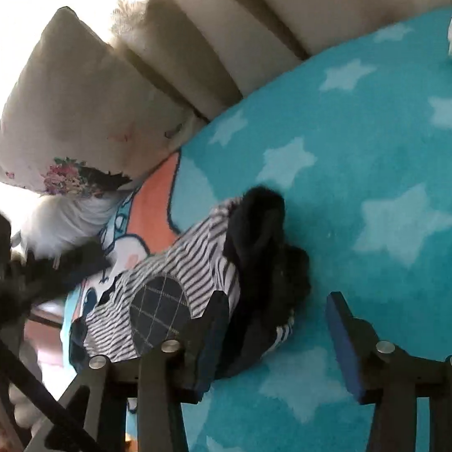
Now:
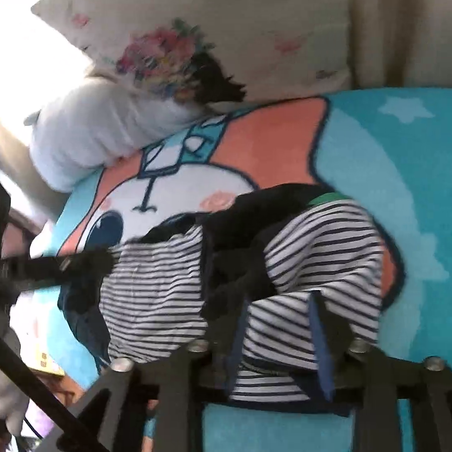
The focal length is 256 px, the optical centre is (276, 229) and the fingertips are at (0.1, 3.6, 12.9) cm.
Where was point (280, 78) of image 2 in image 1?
[143, 153]
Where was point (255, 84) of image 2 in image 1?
[128, 167]
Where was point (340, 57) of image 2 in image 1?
[173, 113]
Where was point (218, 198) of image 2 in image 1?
[131, 259]
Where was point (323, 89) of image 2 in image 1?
[180, 141]
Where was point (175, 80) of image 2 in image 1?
[82, 188]
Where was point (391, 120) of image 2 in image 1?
[216, 147]
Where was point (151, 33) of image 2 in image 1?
[49, 170]
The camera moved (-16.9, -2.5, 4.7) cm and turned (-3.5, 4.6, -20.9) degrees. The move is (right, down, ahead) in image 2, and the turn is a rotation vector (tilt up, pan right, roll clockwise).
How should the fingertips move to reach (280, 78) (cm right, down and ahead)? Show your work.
Same point in image 1: (143, 153)
Lens distortion: too large to triangulate
Estimated depth ~ 24.7 cm
Right of the camera ~ 0.4 cm
Down from the camera ~ -16.6 cm
From the fingertips = (right, down, depth) - fingertips = (0.4, -16.6, 24.7) - (0.1, 3.6, 12.9) = (0.3, -20.2, 11.8) cm
Between the fingers? no
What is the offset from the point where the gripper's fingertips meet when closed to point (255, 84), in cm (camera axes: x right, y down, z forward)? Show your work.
Same point in image 1: (128, 167)
Lens distortion: too large to triangulate
Estimated depth ~ 25.1 cm
Right of the camera ~ -2.4 cm
Down from the camera ~ -16.1 cm
From the fingertips = (right, down, depth) - fingertips = (-2.4, -16.1, 25.1) - (0.1, 3.6, 12.9) = (-2.5, -19.7, 12.2) cm
Between the fingers? no
